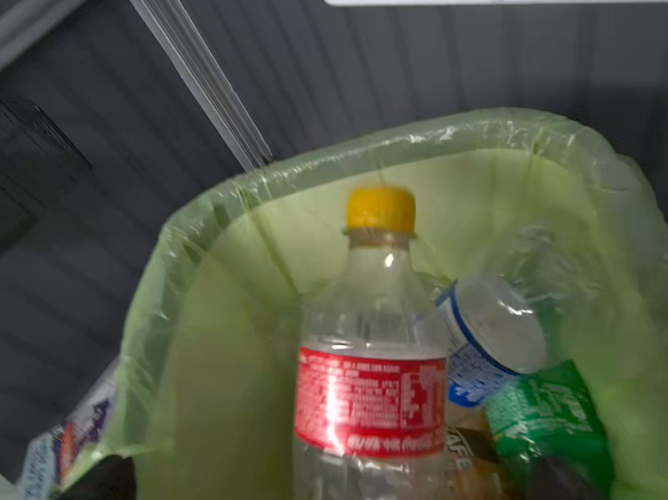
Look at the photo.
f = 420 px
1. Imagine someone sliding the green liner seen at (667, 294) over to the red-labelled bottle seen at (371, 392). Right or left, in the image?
Left.
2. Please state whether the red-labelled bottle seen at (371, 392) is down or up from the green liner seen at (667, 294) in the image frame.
Down.
